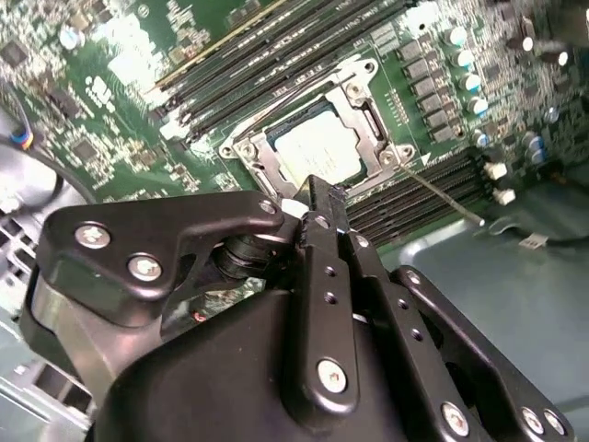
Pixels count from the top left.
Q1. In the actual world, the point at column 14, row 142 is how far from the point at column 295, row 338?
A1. 21.3 cm

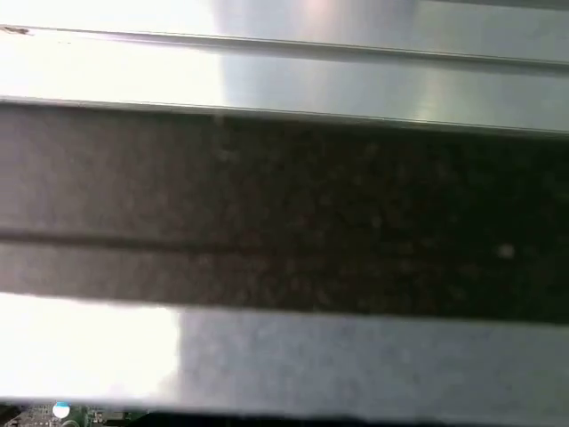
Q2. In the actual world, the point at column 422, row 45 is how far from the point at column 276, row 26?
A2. 8.4 cm

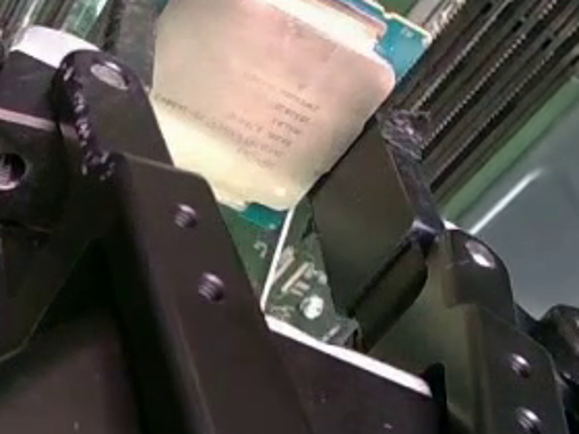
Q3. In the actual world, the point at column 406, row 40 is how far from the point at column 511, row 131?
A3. 10.2 cm

